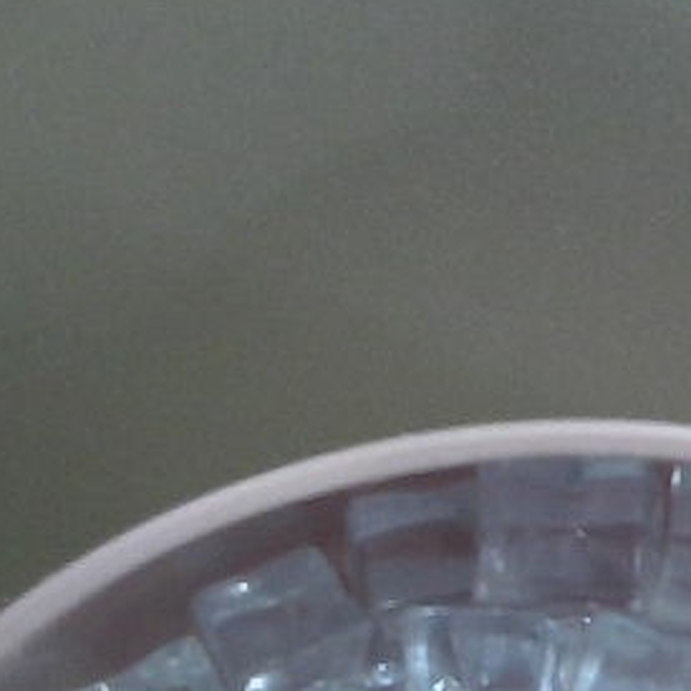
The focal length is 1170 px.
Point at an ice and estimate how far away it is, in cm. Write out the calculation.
Location: (568, 528)
Edge pixels: (480, 532), (659, 532)
Apparent span = 659 - 480 = 179 px
True span ≈ 2.5 cm
Depth = focal length * true span / apparent span = 1170 * 2.5 / 179 = 16.3 cm
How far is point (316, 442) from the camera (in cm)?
21.9
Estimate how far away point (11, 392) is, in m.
0.219
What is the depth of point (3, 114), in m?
0.210
